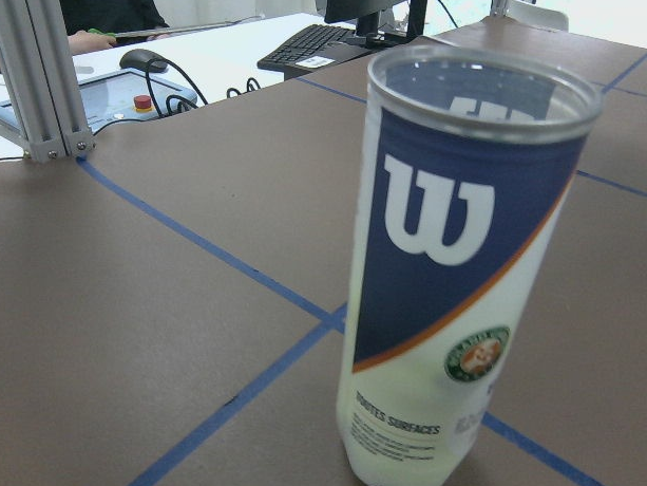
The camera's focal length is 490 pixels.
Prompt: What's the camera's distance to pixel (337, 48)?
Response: 112.8cm

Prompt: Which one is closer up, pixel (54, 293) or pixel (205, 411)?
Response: pixel (205, 411)

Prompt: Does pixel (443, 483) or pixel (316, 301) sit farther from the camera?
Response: pixel (316, 301)

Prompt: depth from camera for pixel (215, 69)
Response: 115.6cm

